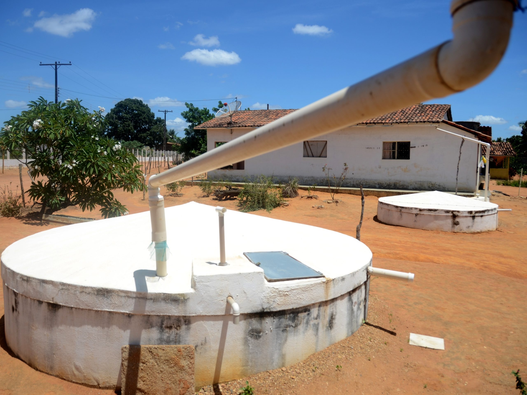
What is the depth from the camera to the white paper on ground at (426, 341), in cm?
399.0
